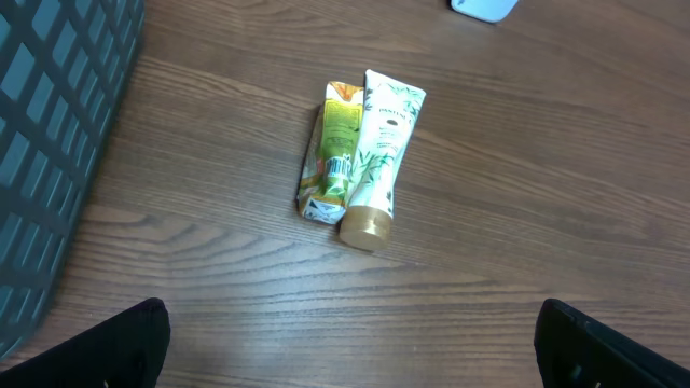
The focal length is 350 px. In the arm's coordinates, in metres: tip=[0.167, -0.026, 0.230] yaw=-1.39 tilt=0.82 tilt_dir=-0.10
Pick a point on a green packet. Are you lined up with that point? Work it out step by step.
Green packet: at (327, 171)
Spot straight below the gripper: (266, 313)
Error right in the picture ≈ 0.038 m
Error up in the picture ≈ 0.119 m
Picture right, in the arm's axes = (cos(yaw), sin(yaw)) = (cos(-1.39), sin(-1.39)) = (0.180, -0.984)
Picture up, in the arm's axes = (-sin(yaw), cos(yaw)) = (0.984, 0.180)
Move = error right × picture right + error up × picture up = 0.038 × (0.180, -0.984) + 0.119 × (0.984, 0.180) = (0.124, -0.016) m
Target = tip + move = (0.167, -0.026) + (0.124, -0.016) = (0.291, -0.042) m
Length of the move = √(0.124² + (-0.016)²) = 0.125 m
Lined up (within 0.02 m)? 0.125 ≥ 0.02, so no
